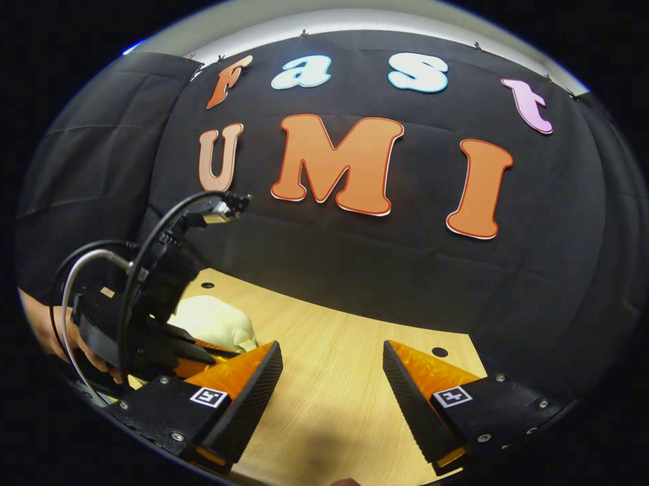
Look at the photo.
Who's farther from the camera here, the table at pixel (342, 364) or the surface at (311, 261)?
The surface at (311, 261)

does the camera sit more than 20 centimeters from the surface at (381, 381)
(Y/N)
Y

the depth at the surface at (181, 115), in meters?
Approximately 0.746 meters

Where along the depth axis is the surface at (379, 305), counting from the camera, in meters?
Approximately 0.624 meters

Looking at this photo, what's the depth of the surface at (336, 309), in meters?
Approximately 0.683 meters

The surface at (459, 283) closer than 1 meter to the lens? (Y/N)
Y

